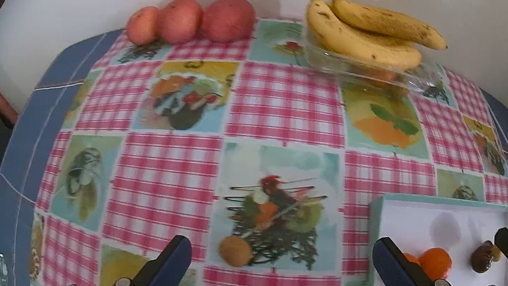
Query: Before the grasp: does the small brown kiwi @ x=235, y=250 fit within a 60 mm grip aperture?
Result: Yes.
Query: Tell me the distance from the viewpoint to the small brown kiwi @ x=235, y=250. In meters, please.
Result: Roughly 0.159 m.
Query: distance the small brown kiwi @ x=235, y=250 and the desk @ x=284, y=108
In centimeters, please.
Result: I'd say 15.2 cm.
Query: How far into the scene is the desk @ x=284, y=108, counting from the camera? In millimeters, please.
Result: Roughly 229 mm.
